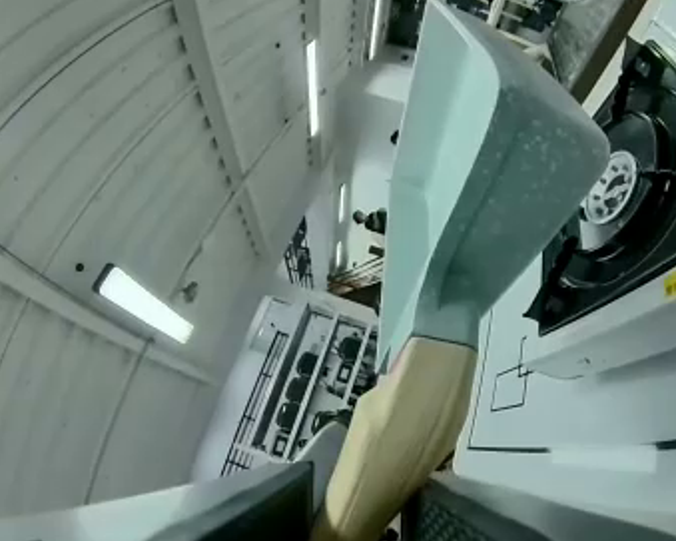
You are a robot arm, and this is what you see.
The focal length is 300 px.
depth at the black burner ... 0.18 m
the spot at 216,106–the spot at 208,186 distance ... 0.79 m
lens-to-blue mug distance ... Not in this picture
